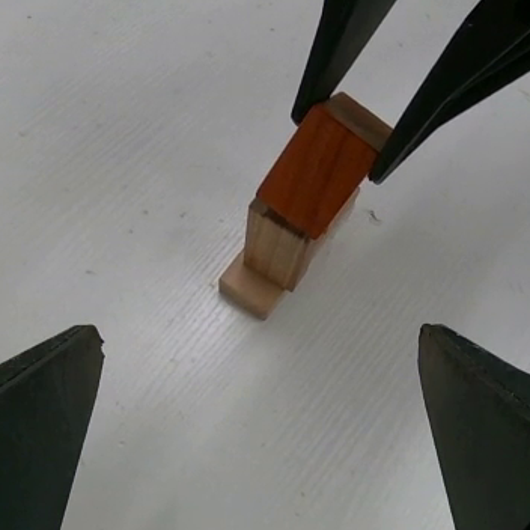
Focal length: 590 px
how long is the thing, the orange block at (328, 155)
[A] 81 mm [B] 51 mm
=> [B]
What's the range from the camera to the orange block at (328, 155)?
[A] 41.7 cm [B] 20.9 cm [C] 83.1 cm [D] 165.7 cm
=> [B]
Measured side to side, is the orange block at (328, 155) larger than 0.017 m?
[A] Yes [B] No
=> [A]
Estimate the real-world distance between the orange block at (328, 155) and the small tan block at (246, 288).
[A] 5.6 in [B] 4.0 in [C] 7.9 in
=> [B]
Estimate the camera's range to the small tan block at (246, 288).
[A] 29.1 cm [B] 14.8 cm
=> [A]
